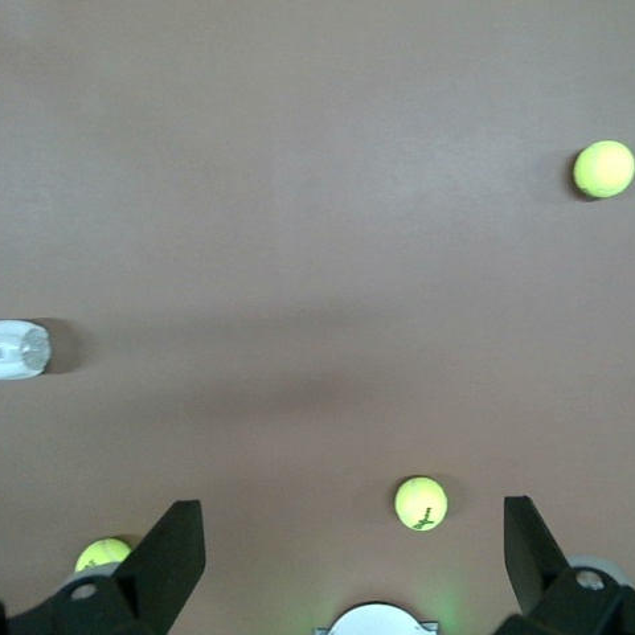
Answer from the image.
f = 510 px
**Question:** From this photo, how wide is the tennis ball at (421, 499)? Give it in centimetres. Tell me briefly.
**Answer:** The tennis ball at (421, 499) is roughly 6.5 centimetres across.

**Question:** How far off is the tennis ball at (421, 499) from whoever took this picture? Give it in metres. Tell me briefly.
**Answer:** The range from the camera to the tennis ball at (421, 499) is 0.660 metres.

